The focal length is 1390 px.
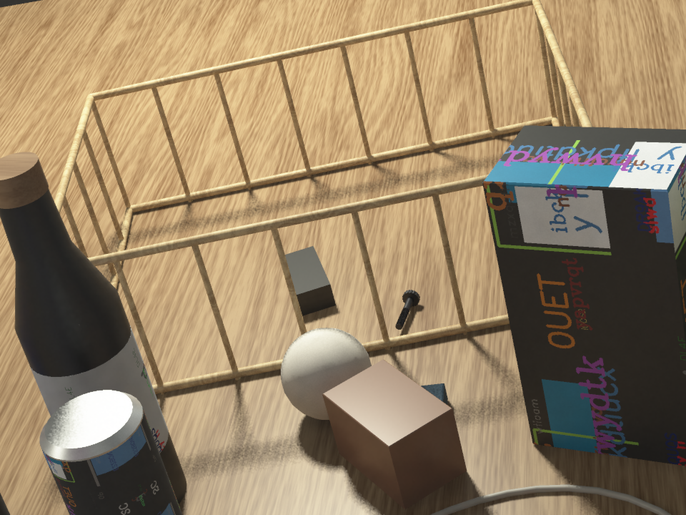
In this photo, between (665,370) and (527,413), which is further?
(527,413)

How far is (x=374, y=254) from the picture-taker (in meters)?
1.03

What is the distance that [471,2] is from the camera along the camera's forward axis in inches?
55.00

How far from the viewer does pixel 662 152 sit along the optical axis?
70.2 cm

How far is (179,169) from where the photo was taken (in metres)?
1.15

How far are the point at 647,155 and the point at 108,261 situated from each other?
1.156 ft

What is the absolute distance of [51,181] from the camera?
4.127ft

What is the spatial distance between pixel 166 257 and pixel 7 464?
0.24 m

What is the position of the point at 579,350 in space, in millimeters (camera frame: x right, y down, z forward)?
(128, 50, 751)

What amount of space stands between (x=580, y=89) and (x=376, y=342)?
0.37 m

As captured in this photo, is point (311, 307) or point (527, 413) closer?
point (527, 413)

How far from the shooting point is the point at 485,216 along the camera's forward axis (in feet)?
3.40

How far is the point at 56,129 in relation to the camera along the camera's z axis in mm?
1356

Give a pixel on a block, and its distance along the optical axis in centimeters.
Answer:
[309,281], 97.9 centimeters

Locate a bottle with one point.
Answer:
(71, 309)

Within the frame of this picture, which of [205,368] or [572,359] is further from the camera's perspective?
[205,368]

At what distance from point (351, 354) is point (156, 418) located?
4.88 inches

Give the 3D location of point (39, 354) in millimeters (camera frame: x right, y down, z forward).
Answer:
(-165, 53, 759)

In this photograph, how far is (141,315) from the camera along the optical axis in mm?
1025
